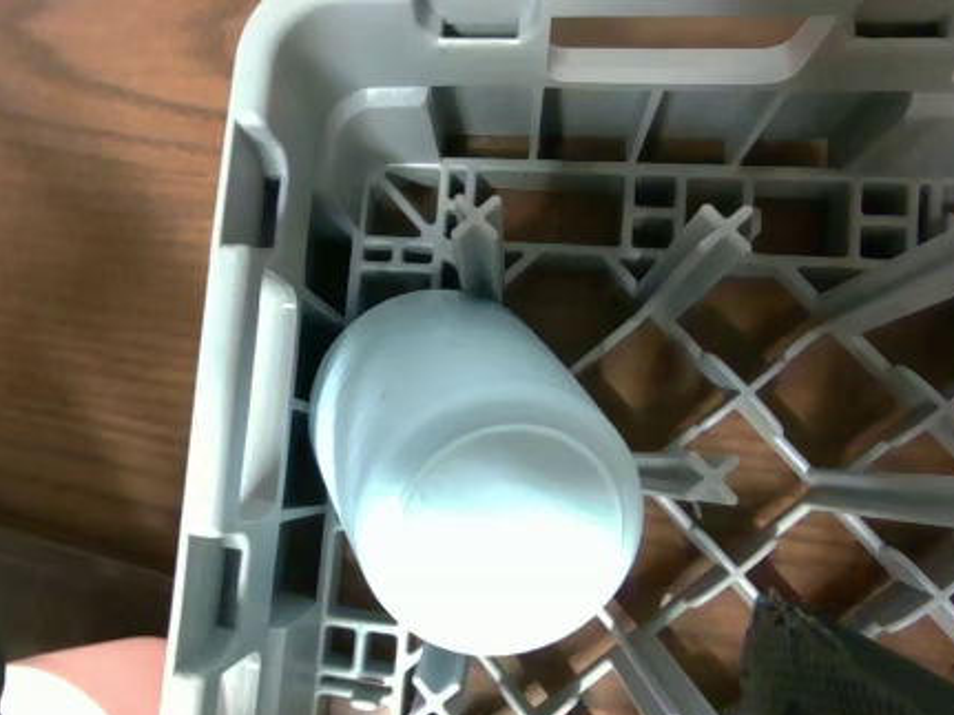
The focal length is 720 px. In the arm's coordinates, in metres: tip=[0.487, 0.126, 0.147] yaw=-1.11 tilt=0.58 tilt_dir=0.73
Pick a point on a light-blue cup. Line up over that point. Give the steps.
Light-blue cup: at (479, 499)
Spot straight below the gripper: (418, 605)
Offset right in the picture ≈ 0.012 m
Offset up in the picture ≈ 0.021 m
Picture right, in the arm's axes = (cos(yaw), sin(yaw)) = (cos(-1.11), sin(-1.11)) = (0.445, -0.896)
Picture up, in the arm's axes = (-sin(yaw), cos(yaw)) = (0.896, 0.445)
Move = offset right × picture right + offset up × picture up = 0.012 × (0.445, -0.896) + 0.021 × (0.896, 0.445) = (0.024, -0.001) m
New position = tip + move = (0.487, 0.126) + (0.024, -0.001) = (0.511, 0.125) m
Length of the move = √(0.024² + (-0.001)²) = 0.024 m
Lined up already (within 0.02 m)? 0.024 ≥ 0.02, so no
